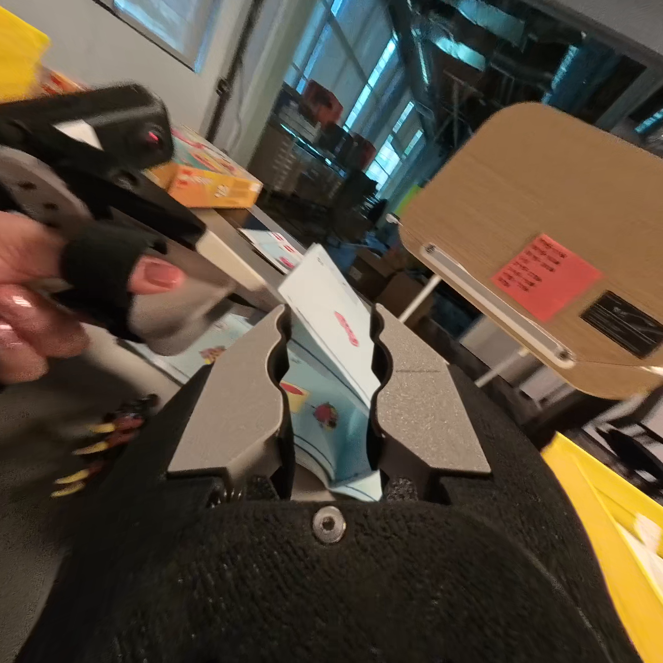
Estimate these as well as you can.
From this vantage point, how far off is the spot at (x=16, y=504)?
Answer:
About 11.9 centimetres.
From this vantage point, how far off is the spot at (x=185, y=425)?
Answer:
About 7.3 centimetres.
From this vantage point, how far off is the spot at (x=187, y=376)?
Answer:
About 21.1 centimetres.
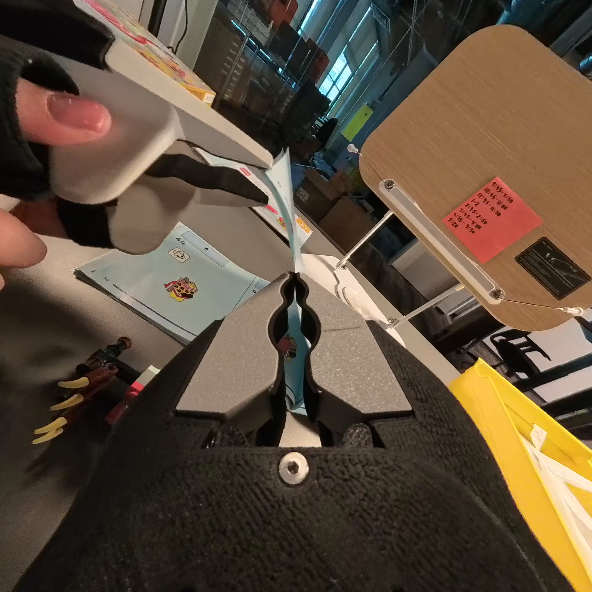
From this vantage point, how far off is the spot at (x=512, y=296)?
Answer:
About 31.0 centimetres.
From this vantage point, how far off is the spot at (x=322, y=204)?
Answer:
About 291.1 centimetres.
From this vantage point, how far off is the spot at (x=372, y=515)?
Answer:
About 4.4 centimetres.
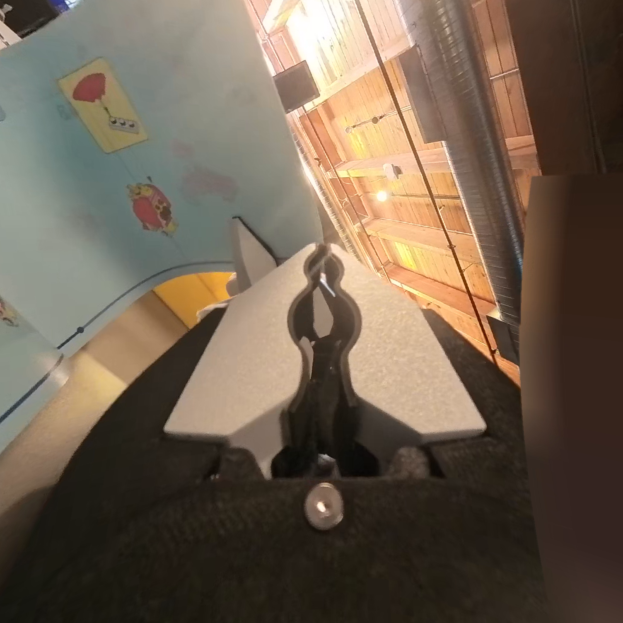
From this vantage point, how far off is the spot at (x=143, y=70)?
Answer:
About 12.1 centimetres.
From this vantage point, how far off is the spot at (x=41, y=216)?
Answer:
About 15.5 centimetres.
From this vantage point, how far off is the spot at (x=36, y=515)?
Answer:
About 11.9 centimetres.
